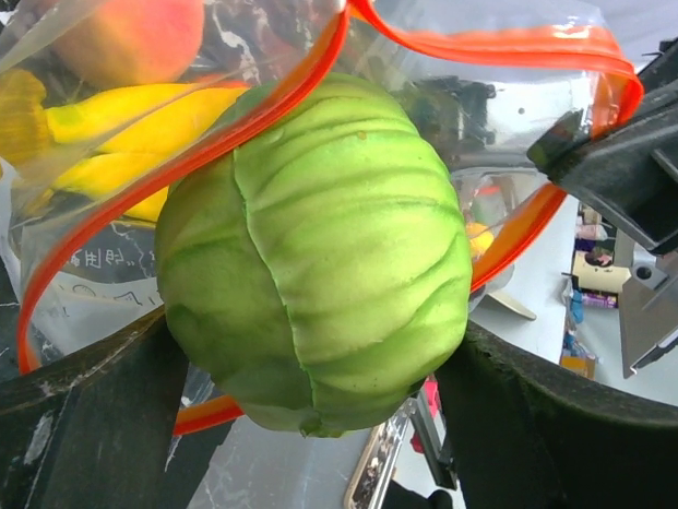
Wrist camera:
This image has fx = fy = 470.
- teleop here, will the green cabbage at pixel (312, 251) fit between the pads at 14 cm open?
Options: No | Yes
- Yes
